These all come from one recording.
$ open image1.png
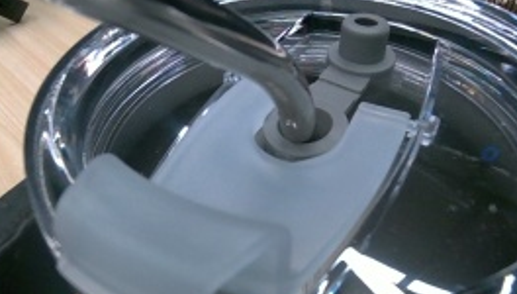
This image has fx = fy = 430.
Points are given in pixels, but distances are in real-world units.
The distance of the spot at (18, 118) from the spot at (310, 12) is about 273 mm.
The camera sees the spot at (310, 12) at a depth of 135 mm.
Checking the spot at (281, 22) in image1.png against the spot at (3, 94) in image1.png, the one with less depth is the spot at (281, 22) in image1.png.
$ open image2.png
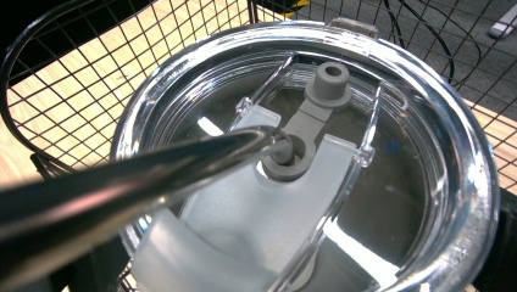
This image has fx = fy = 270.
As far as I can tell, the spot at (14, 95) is 345 mm from the camera.
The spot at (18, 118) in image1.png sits 321 mm from the camera.
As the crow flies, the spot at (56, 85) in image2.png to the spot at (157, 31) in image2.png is 159 mm.
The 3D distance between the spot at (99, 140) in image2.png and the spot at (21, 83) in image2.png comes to 174 mm.
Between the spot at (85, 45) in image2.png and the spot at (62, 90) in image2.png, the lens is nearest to the spot at (62, 90) in image2.png.
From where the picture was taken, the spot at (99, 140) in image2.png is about 294 mm away.
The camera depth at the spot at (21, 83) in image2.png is 355 mm.
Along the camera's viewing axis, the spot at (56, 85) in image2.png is 345 mm out.
